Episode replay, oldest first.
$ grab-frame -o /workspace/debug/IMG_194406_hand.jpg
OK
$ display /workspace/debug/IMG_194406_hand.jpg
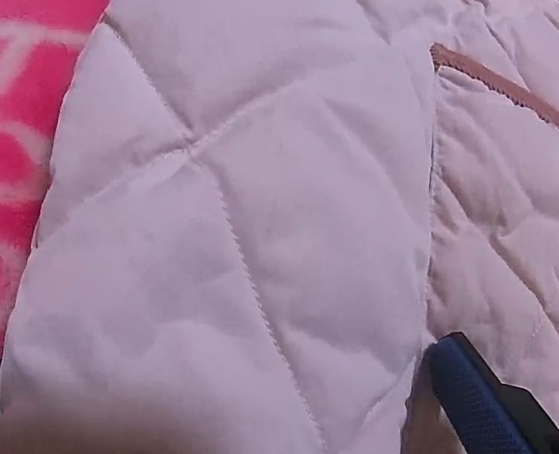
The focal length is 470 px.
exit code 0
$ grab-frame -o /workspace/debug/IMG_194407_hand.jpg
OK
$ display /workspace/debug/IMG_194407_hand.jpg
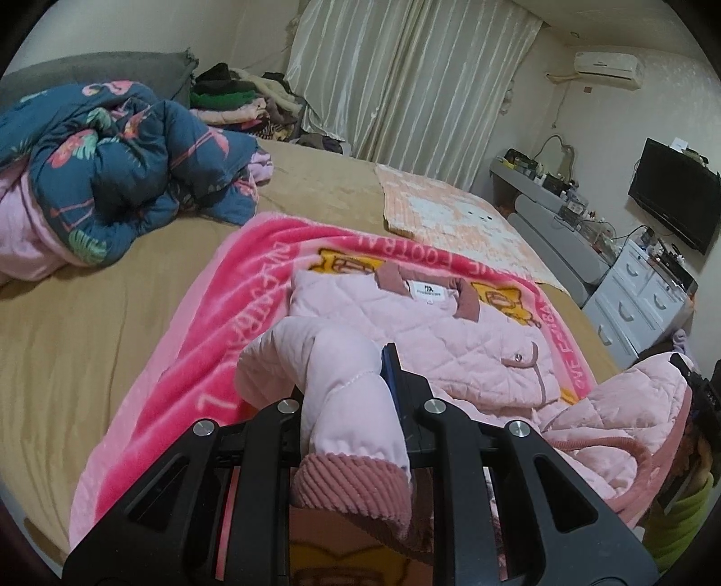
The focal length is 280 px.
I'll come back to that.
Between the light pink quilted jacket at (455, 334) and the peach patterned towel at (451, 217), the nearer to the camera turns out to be the light pink quilted jacket.
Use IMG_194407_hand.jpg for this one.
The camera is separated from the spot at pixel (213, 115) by 1436 mm.
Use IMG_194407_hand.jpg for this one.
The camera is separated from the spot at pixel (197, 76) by 1381 mm.
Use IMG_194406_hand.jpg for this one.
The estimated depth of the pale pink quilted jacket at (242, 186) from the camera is 83 mm.
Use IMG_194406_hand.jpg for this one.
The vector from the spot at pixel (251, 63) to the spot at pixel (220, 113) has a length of 16 mm.
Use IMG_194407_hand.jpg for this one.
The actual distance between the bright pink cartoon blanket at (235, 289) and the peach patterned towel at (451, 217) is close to 969 mm.
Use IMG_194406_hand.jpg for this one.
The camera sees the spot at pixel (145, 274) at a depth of 72 mm.
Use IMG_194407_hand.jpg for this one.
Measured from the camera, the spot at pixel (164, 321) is 392 mm away.
